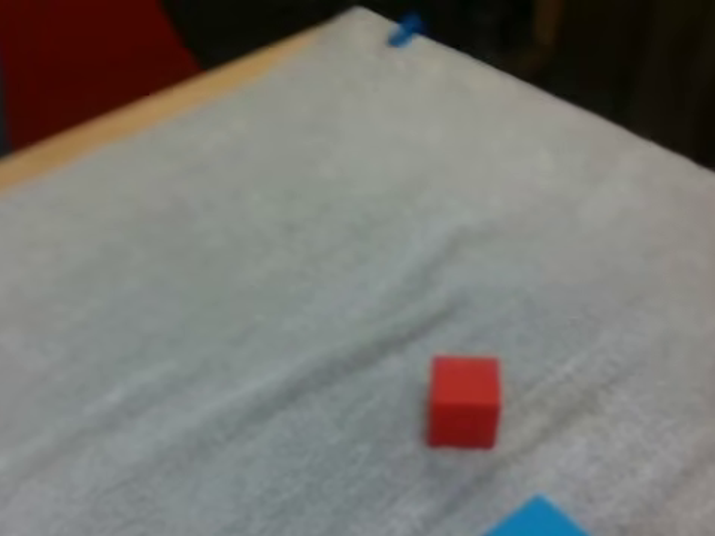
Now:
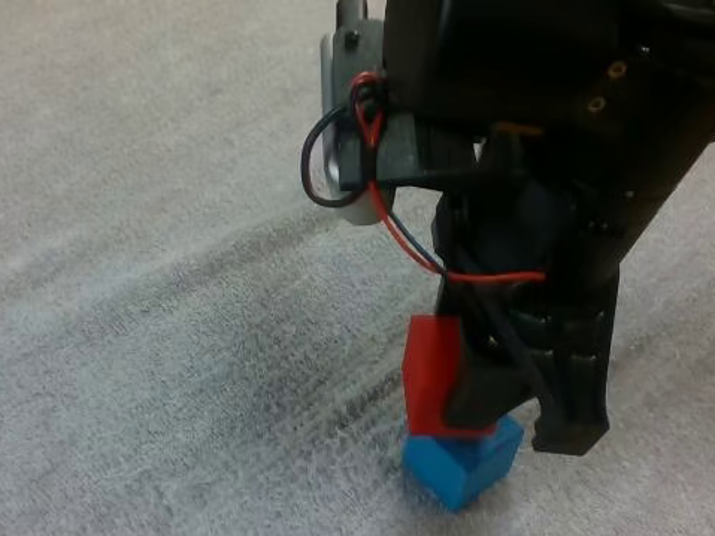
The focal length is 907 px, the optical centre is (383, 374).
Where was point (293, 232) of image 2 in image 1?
[366, 356]
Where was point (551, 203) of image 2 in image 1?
moved
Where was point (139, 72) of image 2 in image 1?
[223, 216]
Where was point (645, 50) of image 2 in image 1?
moved
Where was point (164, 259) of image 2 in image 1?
[247, 387]
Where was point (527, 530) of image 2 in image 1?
out of view
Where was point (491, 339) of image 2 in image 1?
moved
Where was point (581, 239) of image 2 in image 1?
moved
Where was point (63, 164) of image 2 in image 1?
[155, 305]
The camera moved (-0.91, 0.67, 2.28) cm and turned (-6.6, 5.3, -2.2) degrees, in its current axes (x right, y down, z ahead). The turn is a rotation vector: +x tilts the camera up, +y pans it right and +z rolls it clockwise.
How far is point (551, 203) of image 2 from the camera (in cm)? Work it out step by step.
Same point in image 1: it moved, so can't triangulate
Depth ≈ 28.8 cm
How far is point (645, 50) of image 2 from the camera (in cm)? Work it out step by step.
Same point in image 1: it moved, so can't triangulate
Depth ≈ 24.3 cm
